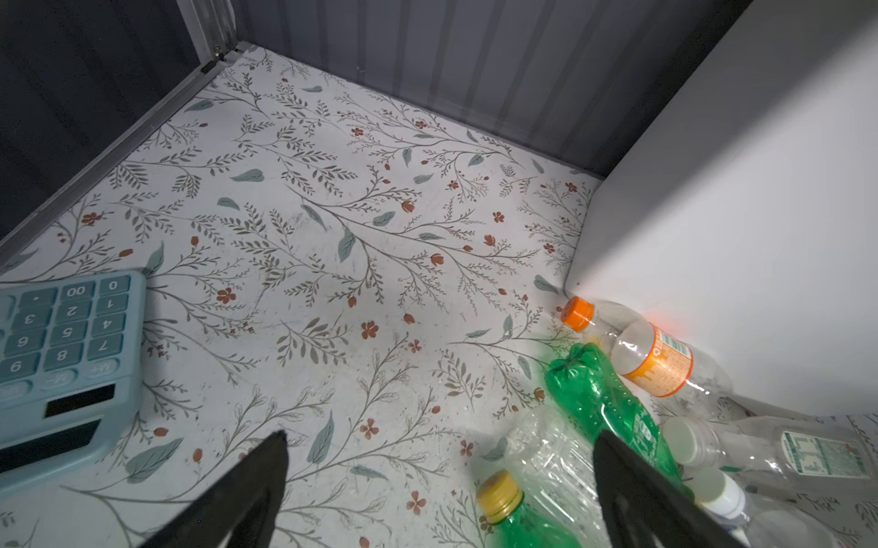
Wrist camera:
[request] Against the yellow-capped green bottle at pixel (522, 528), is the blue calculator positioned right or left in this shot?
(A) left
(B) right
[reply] (A)
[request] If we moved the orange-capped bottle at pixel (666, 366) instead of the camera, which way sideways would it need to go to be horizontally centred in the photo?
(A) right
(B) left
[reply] (B)
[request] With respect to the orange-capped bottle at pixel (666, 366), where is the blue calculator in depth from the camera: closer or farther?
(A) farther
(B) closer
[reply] (B)
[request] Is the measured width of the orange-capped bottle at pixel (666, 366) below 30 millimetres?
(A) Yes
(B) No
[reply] (B)
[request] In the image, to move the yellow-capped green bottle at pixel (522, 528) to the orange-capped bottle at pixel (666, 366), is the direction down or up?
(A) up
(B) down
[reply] (A)
